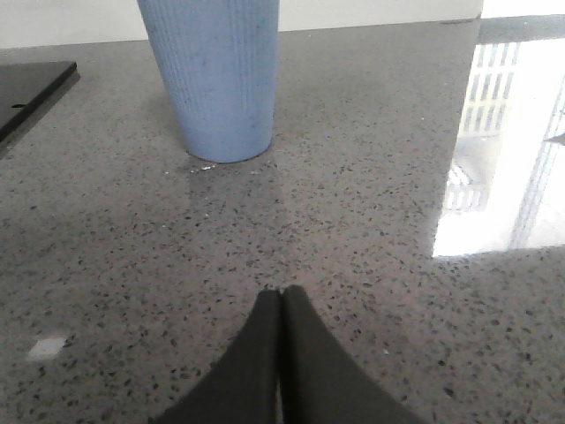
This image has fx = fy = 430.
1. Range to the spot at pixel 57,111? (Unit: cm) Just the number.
35.2
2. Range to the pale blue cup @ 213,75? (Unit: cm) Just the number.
22.9
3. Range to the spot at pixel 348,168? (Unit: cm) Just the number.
25.8
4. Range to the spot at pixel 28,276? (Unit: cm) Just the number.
19.3
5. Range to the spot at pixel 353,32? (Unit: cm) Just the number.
50.2
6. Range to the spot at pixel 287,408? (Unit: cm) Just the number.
9.8
